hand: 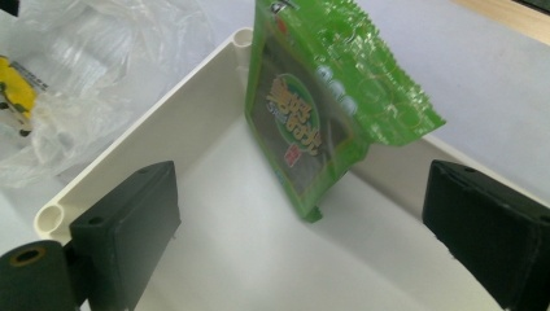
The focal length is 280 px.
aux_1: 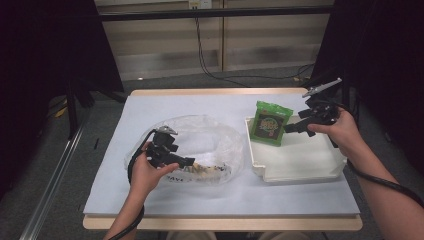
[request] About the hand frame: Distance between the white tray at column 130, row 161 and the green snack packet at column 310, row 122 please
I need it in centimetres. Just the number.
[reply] 13
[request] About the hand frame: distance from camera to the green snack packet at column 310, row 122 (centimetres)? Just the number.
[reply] 15
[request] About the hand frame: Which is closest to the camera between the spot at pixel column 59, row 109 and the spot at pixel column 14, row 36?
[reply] spot at pixel column 59, row 109
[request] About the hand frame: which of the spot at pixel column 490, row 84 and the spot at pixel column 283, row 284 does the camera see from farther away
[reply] spot at pixel column 490, row 84
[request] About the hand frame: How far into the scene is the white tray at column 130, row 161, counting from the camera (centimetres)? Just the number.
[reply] 20
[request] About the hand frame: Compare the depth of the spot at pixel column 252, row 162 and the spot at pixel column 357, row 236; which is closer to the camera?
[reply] spot at pixel column 357, row 236
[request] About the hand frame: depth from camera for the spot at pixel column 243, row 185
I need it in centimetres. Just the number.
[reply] 25
